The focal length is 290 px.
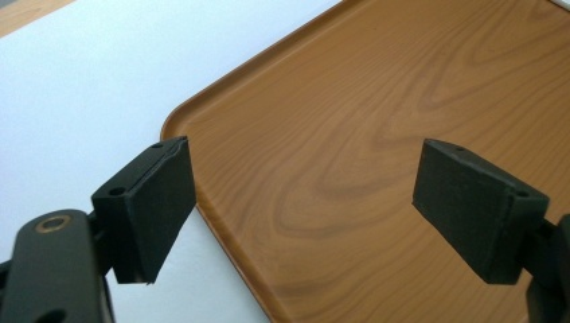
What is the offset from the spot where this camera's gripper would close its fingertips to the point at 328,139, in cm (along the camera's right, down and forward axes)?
(2.8, -1.2, 11.4)

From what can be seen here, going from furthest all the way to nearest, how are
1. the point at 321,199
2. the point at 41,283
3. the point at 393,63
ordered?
1. the point at 393,63
2. the point at 321,199
3. the point at 41,283

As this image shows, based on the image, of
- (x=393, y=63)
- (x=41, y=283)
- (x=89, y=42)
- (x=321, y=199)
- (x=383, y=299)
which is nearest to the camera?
(x=41, y=283)

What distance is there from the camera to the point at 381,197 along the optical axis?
200mm

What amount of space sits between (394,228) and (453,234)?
0.108 metres

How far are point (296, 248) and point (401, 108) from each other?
0.133m

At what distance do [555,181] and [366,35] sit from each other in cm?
18.0

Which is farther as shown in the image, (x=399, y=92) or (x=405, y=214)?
(x=399, y=92)

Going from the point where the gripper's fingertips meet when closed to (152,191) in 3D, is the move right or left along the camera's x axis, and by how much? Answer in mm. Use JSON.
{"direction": "left", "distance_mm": 41}

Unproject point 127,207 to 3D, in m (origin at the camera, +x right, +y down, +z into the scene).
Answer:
(-0.038, 0.011, 0.069)

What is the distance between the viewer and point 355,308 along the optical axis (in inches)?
6.85

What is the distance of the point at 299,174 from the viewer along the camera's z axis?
0.212 metres

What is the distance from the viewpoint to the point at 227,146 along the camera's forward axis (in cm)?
22.8

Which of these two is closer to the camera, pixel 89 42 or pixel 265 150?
pixel 265 150

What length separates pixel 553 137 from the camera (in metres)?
0.206

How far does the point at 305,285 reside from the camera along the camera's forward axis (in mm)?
182

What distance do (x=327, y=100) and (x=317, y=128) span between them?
28 mm

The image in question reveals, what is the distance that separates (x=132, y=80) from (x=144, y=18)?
3.27 inches

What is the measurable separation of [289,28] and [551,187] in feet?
0.793

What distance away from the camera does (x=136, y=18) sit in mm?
307

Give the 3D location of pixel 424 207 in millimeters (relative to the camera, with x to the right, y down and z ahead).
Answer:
(48, 16, 101)

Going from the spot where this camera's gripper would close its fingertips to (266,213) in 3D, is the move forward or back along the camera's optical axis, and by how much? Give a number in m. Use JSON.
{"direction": "forward", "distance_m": 0.095}

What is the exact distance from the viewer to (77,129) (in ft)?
0.828

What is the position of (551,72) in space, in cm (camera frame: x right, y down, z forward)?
(21.0, -7.1, 22.8)

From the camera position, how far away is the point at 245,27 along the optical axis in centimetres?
28.6

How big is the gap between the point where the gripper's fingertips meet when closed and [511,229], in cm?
6.6
